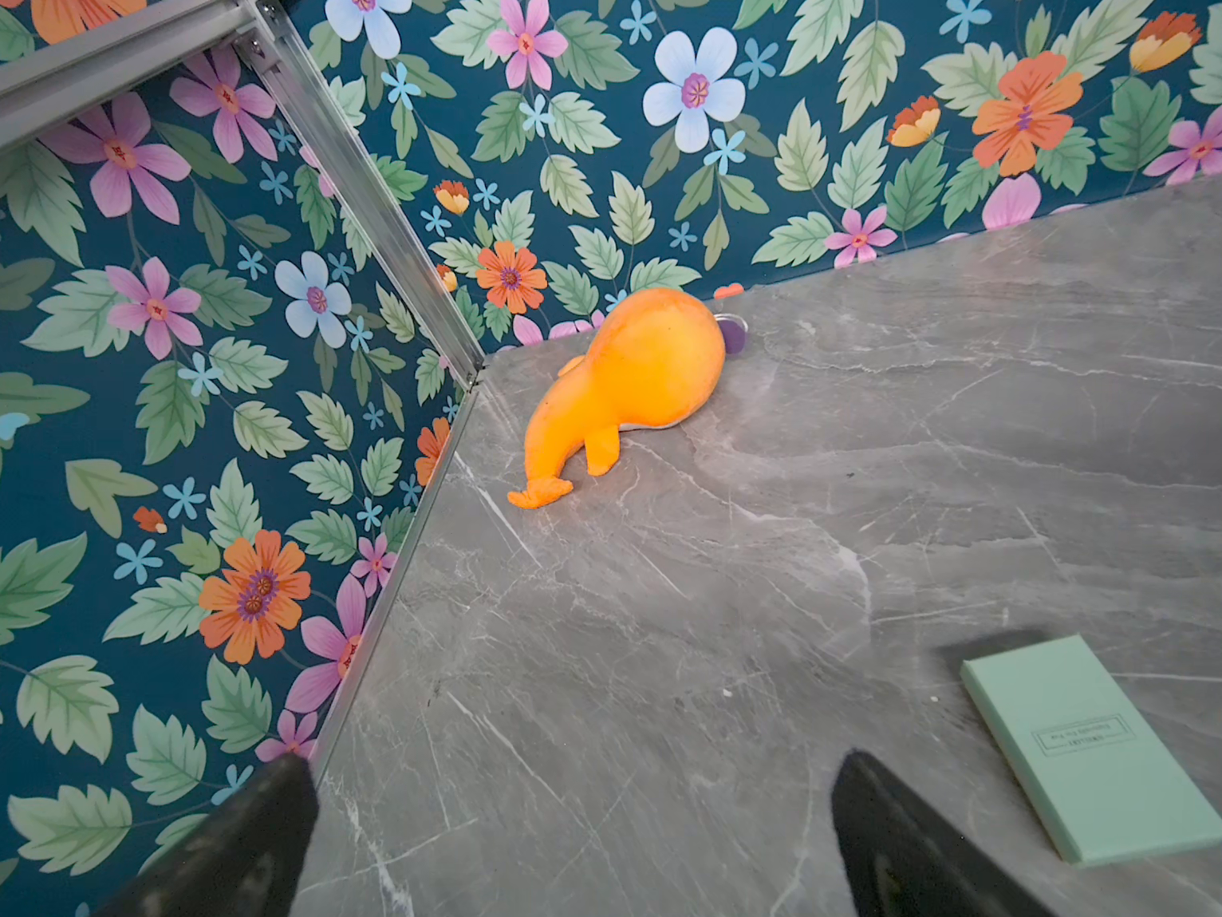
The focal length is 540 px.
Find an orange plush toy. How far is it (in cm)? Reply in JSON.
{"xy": [642, 381], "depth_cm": 44.1}
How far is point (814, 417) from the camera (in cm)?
42.8
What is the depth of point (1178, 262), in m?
0.39
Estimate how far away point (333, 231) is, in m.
0.58
